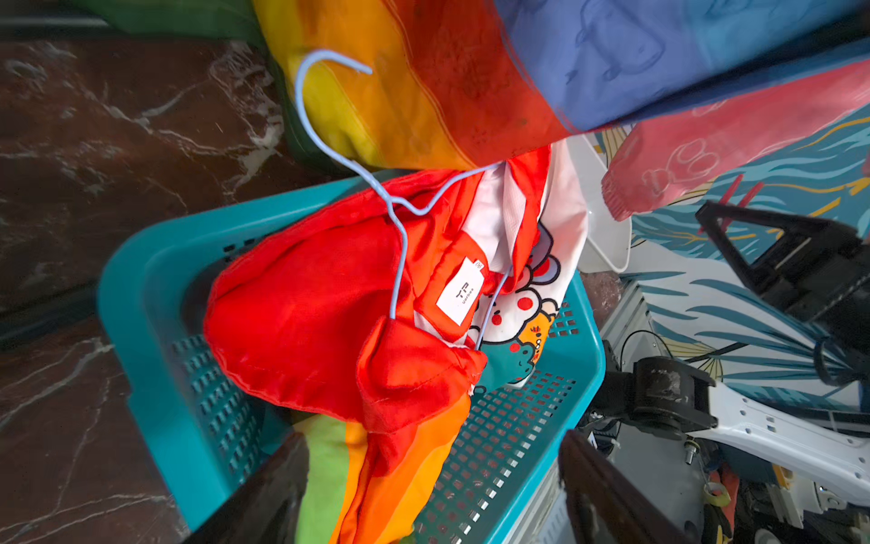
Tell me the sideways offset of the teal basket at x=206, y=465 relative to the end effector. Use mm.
Just about 102 millimetres to the left.
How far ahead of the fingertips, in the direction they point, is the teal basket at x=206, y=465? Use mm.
Looks like 22 millimetres.
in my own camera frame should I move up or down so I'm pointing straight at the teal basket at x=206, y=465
Go down.
